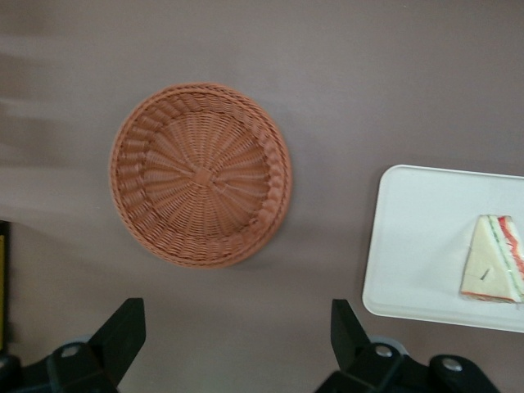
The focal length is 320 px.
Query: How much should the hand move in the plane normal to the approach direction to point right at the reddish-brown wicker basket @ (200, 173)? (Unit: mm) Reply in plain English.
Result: Aligning the claw with the reddish-brown wicker basket @ (200, 173) in the gripper frame takes 95 millimeters to the left and 36 millimeters up.
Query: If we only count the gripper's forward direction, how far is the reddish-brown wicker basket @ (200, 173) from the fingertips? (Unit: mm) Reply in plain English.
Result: Roughly 389 millimeters ahead of the tips.
